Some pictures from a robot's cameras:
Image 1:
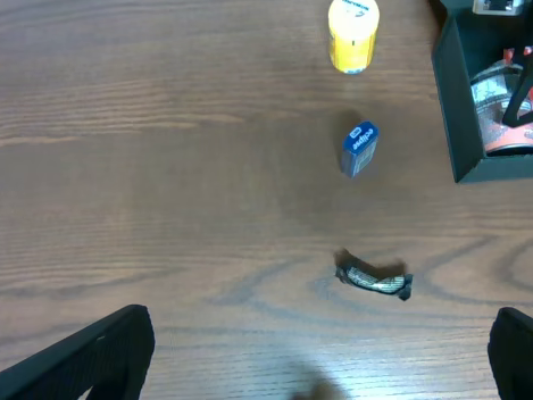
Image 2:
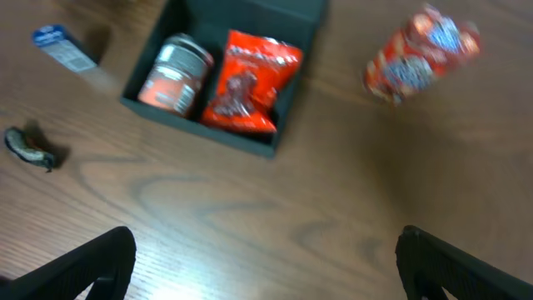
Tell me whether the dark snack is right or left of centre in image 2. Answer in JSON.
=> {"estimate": "left"}
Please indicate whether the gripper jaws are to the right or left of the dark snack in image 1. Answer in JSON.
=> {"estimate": "left"}
